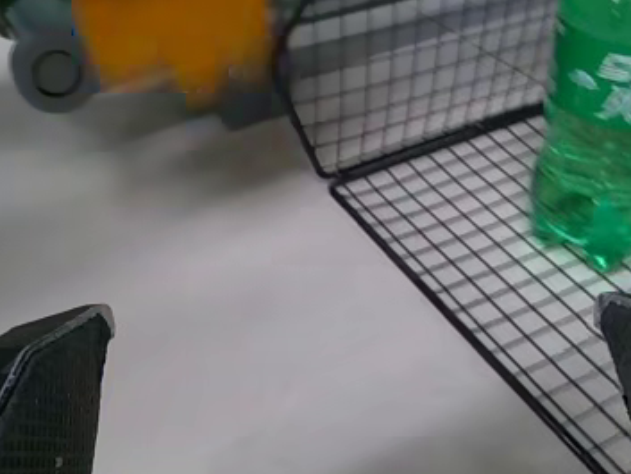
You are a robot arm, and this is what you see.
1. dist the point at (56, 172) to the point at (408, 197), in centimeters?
17.9 centimeters
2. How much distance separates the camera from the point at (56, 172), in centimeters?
36.1 centimeters
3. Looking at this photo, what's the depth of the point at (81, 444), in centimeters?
8.5 centimeters
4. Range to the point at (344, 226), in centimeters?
32.1 centimeters
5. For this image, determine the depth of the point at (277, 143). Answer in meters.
0.370 meters
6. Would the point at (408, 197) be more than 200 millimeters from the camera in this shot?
Yes
